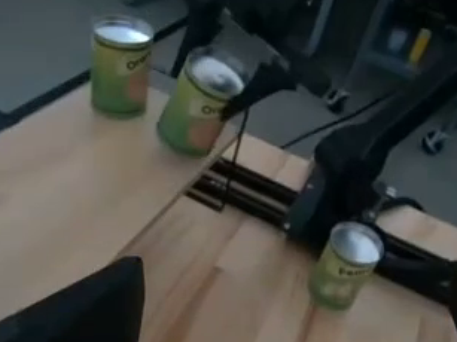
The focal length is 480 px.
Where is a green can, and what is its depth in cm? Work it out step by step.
Position in the image: (212, 81)
Edge pixels: (175, 88), (221, 111)
Apparent span = sqrt((221 - 175)^2 + (111 - 88)^2) = 51 px
Actual span ≈ 5.4 cm
Distance = focal length * actual span / apparent span = 480 * 5.4 / 51 = 50.8 cm
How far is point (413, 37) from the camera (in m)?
2.680
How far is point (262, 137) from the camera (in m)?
2.392
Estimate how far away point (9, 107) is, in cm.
213.2
